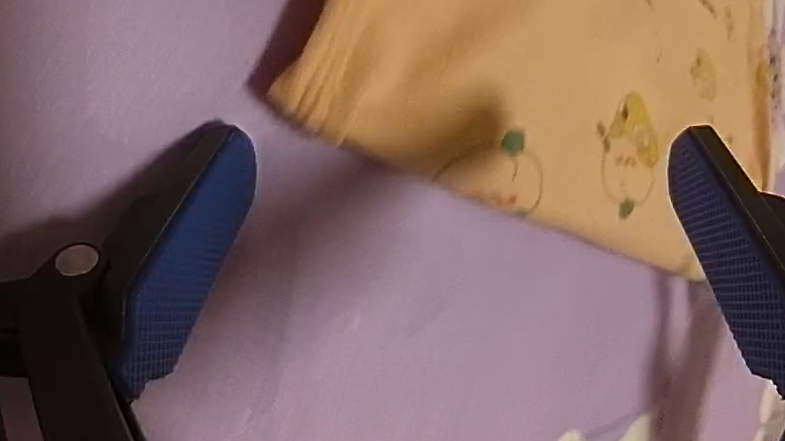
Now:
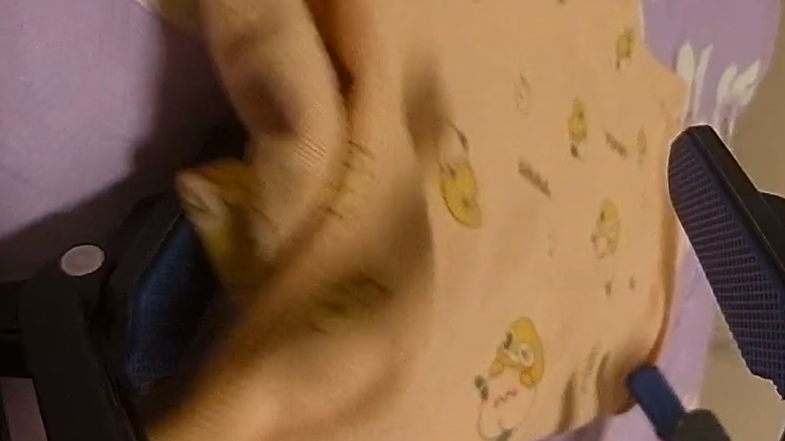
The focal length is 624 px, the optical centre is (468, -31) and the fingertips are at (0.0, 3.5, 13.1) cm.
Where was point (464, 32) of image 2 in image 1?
out of view
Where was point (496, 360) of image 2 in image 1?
[615, 122]
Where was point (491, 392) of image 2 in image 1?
[612, 147]
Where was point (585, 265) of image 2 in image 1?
[688, 92]
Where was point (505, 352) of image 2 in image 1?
[623, 122]
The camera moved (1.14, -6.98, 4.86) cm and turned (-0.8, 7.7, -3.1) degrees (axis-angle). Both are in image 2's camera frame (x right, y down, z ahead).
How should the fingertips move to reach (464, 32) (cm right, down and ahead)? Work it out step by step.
In image 1: out of view, so can't triangulate
Estimated depth ~ 17.3 cm
Right of the camera = (x - centre x) * depth / focal length = (464 - 468) * 17.3 / 624 = -0.1 cm
Down from the camera = (y - centre y) * depth / focal length = (32 - (-31)) * 17.3 / 624 = 1.7 cm
From the fingertips = (right, down, depth) - fingertips = (-0.1, 1.7, 17.3) - (0.0, 3.5, 13.1) = (-0.1, -1.8, 4.2) cm
Between the fingers? no
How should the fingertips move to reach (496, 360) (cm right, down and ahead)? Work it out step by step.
In image 1: (615, 122)
Lens distortion: too large to triangulate
Estimated depth ~ 16.5 cm
Right of the camera ~ 0.8 cm
Down from the camera ~ 12.1 cm
From the fingertips = (right, down, depth) - fingertips = (0.8, 12.1, 16.5) - (0.0, 3.5, 13.1) = (0.8, 8.6, 3.4) cm
Between the fingers? no
